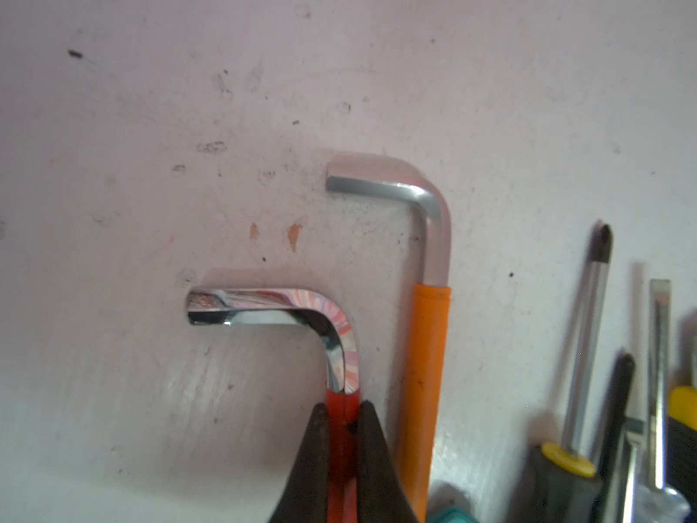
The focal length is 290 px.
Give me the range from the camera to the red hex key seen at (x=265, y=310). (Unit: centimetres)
The red hex key seen at (x=265, y=310) sits about 8.4 centimetres away.
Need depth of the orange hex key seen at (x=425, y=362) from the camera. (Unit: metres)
That's 0.093 metres.
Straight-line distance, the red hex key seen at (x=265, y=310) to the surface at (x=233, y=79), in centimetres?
Best guess: 6.6 centimetres.
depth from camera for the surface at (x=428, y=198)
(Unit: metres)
The camera is 0.095 metres from the surface at (x=428, y=198).
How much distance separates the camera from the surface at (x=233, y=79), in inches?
3.4 inches.
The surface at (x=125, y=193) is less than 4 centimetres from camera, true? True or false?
False.
